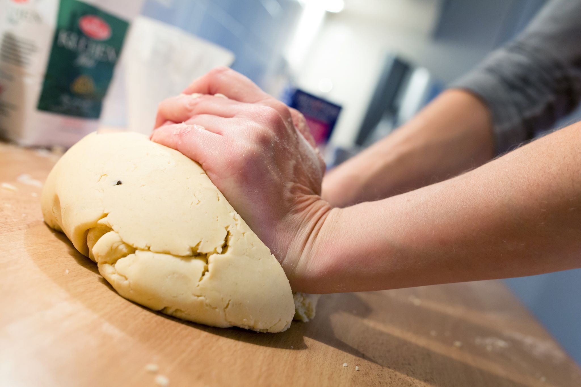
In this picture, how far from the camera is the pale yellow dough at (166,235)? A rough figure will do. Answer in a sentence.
From the viewpoint of this photo, the pale yellow dough at (166,235) is 0.36 m away.
